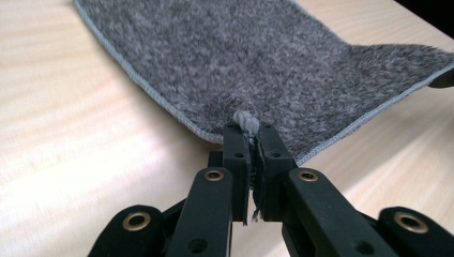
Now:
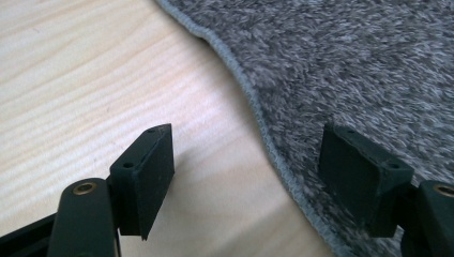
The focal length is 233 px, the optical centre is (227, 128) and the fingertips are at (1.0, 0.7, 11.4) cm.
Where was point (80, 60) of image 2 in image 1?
[38, 109]
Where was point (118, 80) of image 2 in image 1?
[72, 133]
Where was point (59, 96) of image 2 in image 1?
[9, 143]
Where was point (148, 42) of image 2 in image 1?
[106, 100]
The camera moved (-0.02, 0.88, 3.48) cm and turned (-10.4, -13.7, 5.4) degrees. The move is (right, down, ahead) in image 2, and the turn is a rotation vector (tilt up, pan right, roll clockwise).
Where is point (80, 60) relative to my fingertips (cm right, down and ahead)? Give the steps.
Match in image 1: (38, 109)
Lens distortion: small
Corrected for the turn = (38, 109) rotated by (10.4, 13.7, -5.4) degrees = (111, 85)
Disparity in x = 111 - 80 = 31 px
Pixels from centre = 111 - 227 = -116 px
Depth = (focal length · move right - pixels from centre · move ahead) / disparity = (233 · (-0.02) - (-116) · 3.48) / 31 = (-4.66 - (-403.68)) / 31 = 399.02 / 31 = 12.9 cm
Right of the camera = (x - centre x) · depth / focal length = (80 - 227) · 12.9 / 233 = -8.1 cm
Down from the camera = (y - centre y) · depth / focal length = (60 - 128) · 12.9 / 233 = -3.8 cm
From the fingertips = (right, down, depth) - fingertips = (-8.1, -3.8, 12.9) - (1.0, 0.7, 11.4) = (-9.1, -4.5, 1.5) cm
Between the fingers? no
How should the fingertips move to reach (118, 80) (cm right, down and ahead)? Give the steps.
Match in image 1: (72, 133)
Lens distortion: small
Corrected for the turn = (72, 133) rotated by (10.4, 13.7, -5.4) degrees = (141, 103)
Disparity in x = 141 - 118 = 23 px
Pixels from centre = 141 - 227 = -86 px
Depth = (focal length · move right - pixels from centre · move ahead) / disparity = (233 · (-0.02) - (-86) · 3.48) / 23 = (-4.66 - (-299.28)) / 23 = 294.62 / 23 = 12.8 cm
Right of the camera = (x - centre x) · depth / focal length = (118 - 227) · 12.8 / 233 = -6.0 cm
Down from the camera = (y - centre y) · depth / focal length = (80 - 128) · 12.8 / 233 = -2.6 cm
From the fingertips = (right, down, depth) - fingertips = (-6.0, -2.6, 12.8) - (1.0, 0.7, 11.4) = (-7.0, -3.3, 1.4) cm
Between the fingers? no
